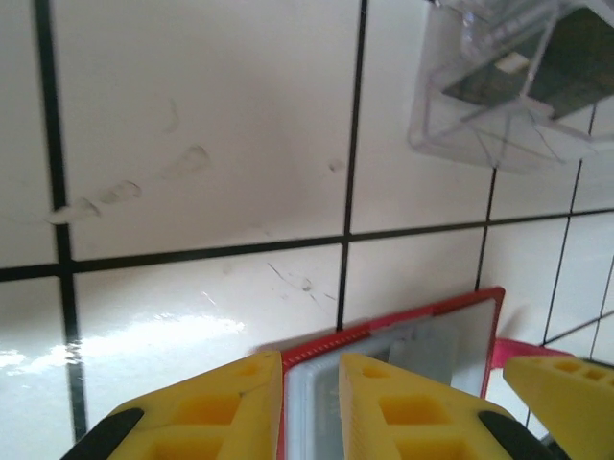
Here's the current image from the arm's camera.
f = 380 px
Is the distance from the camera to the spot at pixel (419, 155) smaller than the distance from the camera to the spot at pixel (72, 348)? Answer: no
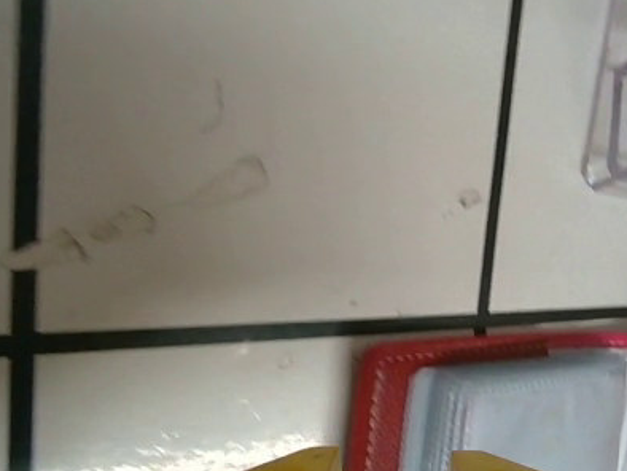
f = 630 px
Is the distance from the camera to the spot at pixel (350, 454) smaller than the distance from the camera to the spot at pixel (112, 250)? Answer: no
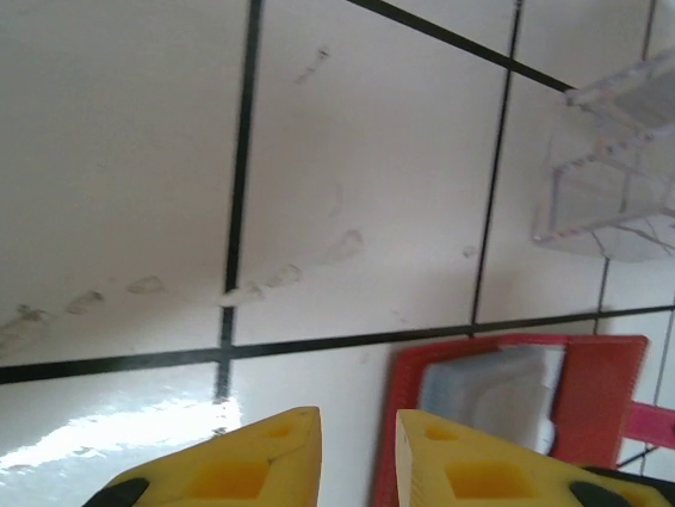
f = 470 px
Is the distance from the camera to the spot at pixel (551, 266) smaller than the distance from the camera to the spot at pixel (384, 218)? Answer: no
